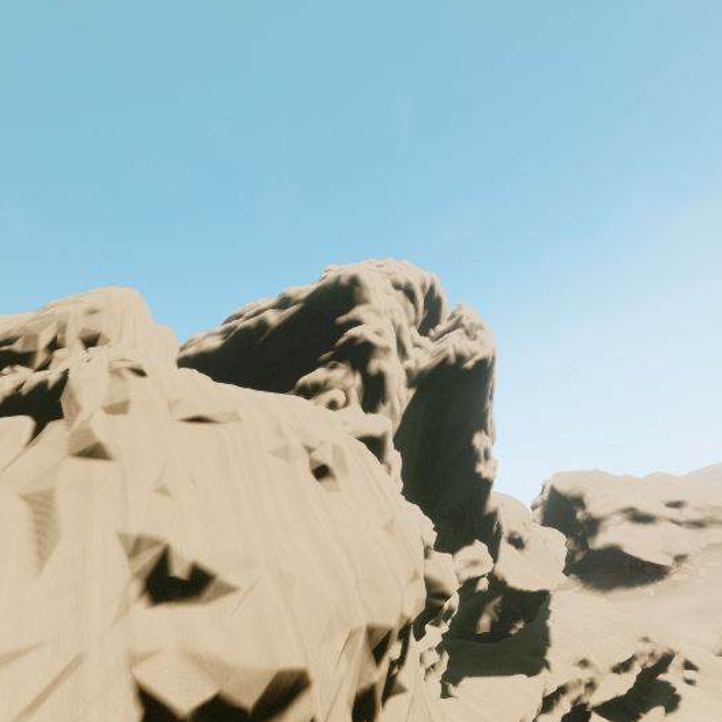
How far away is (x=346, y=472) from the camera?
50.8ft

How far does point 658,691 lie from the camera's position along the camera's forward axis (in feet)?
150

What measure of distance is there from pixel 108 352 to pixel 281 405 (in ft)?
21.6

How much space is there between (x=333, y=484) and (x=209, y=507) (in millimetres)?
4704

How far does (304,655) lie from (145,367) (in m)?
9.68

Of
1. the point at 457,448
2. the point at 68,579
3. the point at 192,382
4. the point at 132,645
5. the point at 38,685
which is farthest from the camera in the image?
the point at 457,448

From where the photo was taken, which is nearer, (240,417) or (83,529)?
(83,529)

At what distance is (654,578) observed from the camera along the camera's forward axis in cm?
7723

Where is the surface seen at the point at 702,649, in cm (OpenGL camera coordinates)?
(4152, -3492, -5278)

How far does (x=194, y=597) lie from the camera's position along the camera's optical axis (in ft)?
32.8

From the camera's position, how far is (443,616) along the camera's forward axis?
3324 cm

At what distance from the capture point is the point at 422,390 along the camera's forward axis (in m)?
37.8

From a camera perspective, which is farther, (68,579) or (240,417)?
(240,417)

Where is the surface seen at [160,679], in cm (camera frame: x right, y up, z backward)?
(-373, -594, -878)

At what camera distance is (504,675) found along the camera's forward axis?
40296mm

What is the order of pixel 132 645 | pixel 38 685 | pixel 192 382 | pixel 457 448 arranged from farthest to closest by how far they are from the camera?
pixel 457 448 → pixel 192 382 → pixel 132 645 → pixel 38 685

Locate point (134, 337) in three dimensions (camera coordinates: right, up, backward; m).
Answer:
(-11.31, 1.23, -22.52)

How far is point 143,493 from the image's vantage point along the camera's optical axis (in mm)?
10367

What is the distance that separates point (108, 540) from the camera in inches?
365

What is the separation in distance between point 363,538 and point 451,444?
2886cm

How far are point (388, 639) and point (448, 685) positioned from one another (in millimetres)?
32356

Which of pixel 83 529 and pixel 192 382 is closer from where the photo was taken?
pixel 83 529

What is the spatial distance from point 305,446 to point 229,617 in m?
5.84
